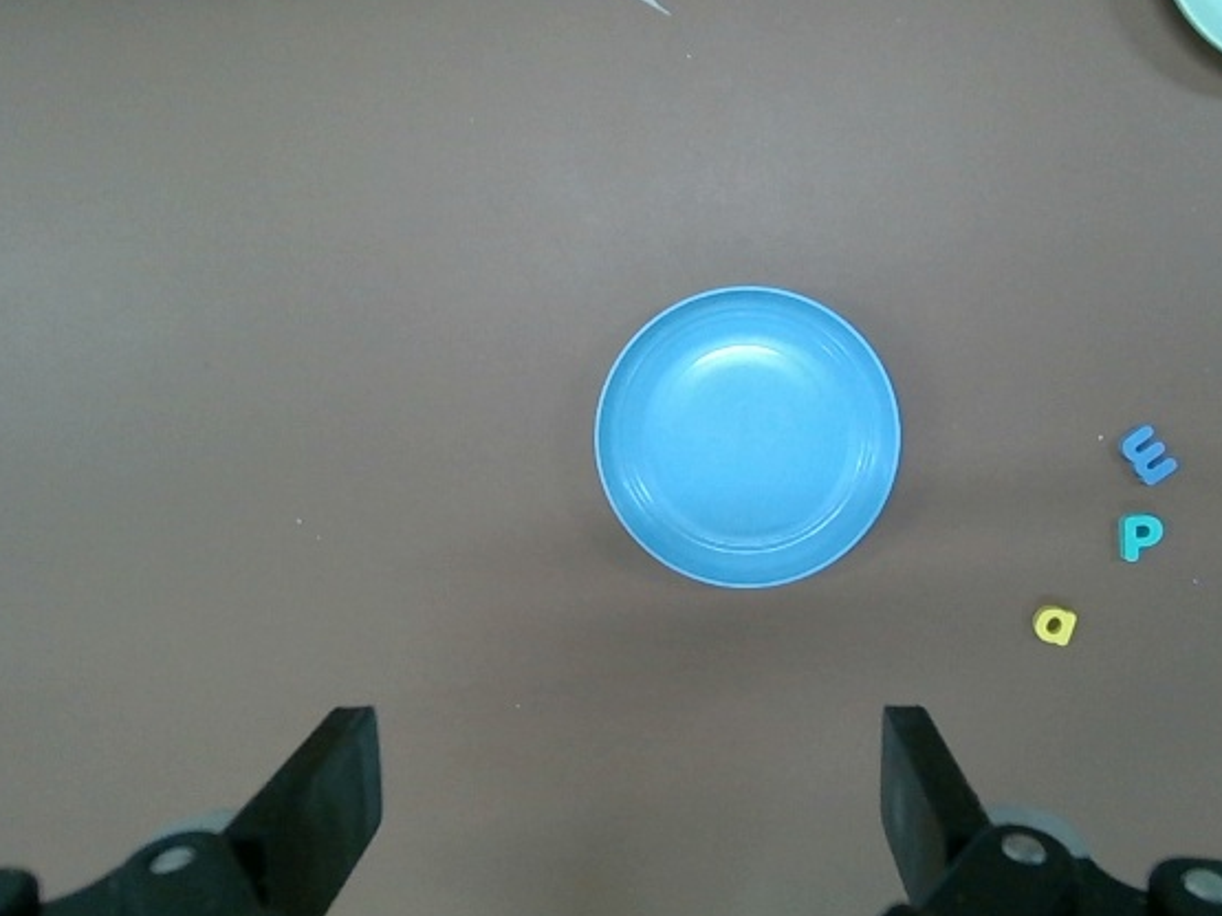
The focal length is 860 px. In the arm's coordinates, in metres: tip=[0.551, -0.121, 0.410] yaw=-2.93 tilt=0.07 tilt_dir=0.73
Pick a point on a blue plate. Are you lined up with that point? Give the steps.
Blue plate: pixel (747, 410)
Where the gripper would land: (709, 421)
Error right in the image: about 0.025 m
Error up in the image: about 0.007 m
Image right, in the arm's axes = (cos(yaw), sin(yaw)) = (cos(-2.93), sin(-2.93)) = (-0.978, -0.210)
Image up, in the arm's axes = (-sin(yaw), cos(yaw)) = (0.210, -0.978)
Move = error right * image right + error up * image up = 0.025 * (-0.978, -0.210) + 0.007 * (0.210, -0.978) = (-0.023, -0.012) m
Goal = tip + move = (0.551, -0.121) + (-0.023, -0.012) = (0.528, -0.133) m
Length of the move = sqrt((-0.023)^2 + (-0.012)^2) = 0.026 m
Lined up (within 0.02 m)? 0.026 >= 0.02, so no
